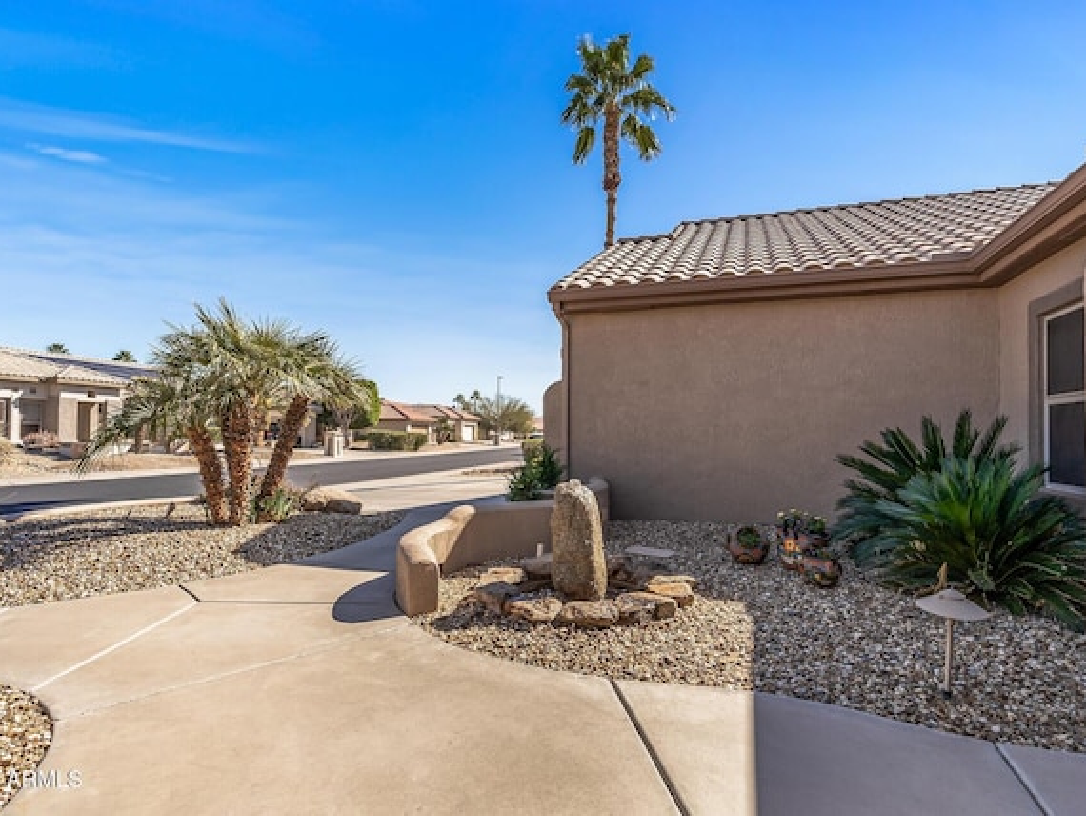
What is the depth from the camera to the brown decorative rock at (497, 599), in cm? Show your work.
Opposite edges: (475, 591), (519, 591)
True size across the line of sight ≈ 39.5 cm
Apparent size = 519 - 475 = 44 px
Focal length ≈ 570 px
Depth = focal length · true size / apparent size = 570 · 39.5 / 44 = 511.7 cm
